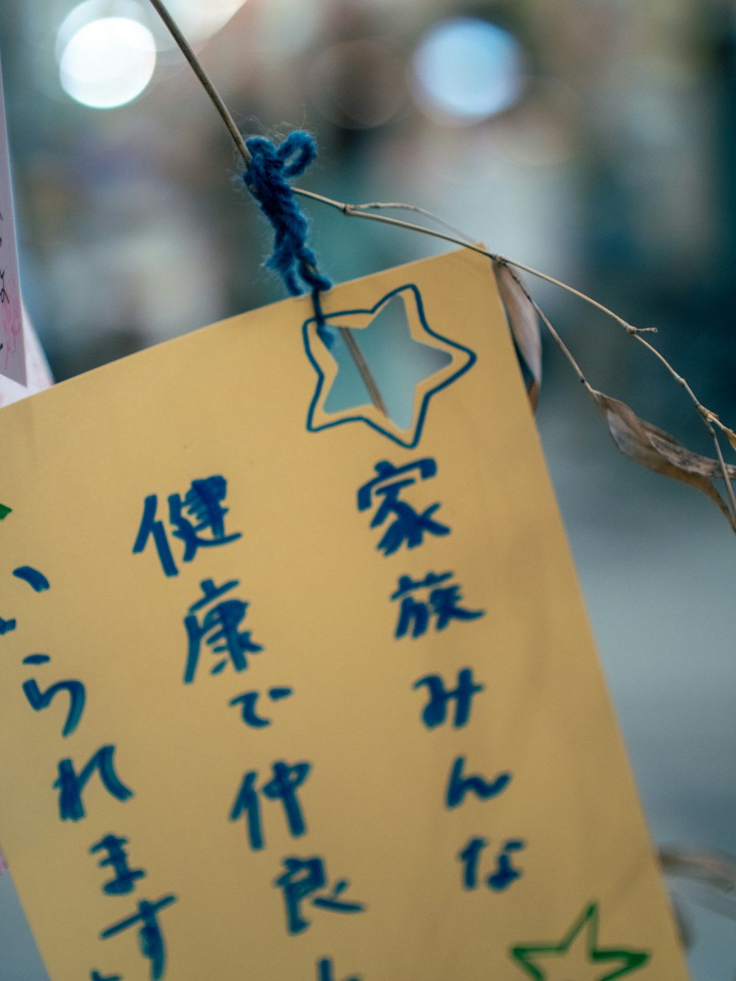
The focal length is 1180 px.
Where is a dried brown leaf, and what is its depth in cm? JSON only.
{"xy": [521, 327], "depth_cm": 12.9}
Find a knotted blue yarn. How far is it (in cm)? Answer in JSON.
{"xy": [285, 206], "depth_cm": 12.7}
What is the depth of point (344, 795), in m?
0.131
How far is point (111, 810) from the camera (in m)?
0.134
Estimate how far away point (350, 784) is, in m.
0.131
